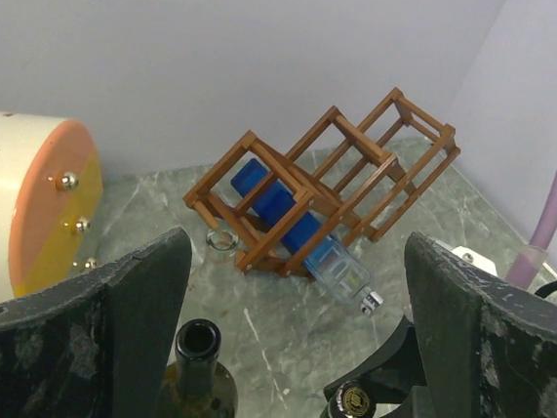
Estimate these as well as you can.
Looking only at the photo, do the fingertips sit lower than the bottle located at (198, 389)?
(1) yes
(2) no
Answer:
(2)
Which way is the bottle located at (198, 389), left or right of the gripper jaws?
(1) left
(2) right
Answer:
(1)
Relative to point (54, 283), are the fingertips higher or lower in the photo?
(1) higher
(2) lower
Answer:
(1)
